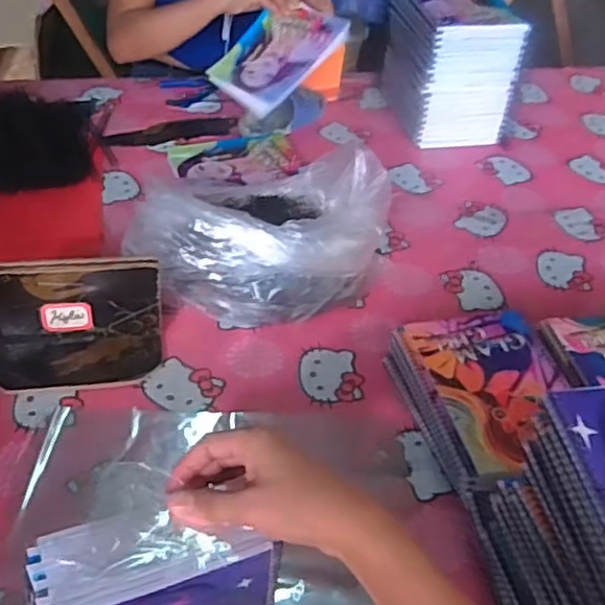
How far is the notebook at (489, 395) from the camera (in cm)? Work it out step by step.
Endpoints: (426, 322), (514, 474)
Actual size ≈ 18.8 cm
Apparent size = √((514 - 426)² + (474 - 322)²) = 176 px
Focal length ≈ 680 px
Depth = focal length × actual size / apparent size = 680 × 18.8 / 176 = 72.6 cm
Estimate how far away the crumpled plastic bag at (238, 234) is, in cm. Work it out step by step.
Endpoints: (124, 248), (390, 189)
Actual size ≈ 35.0 cm
Apparent size = √((390 - 124)² + (248 - 189)²) = 272 px
Depth = focal length × actual size / apparent size = 680 × 35.0 / 272 = 87.5 cm
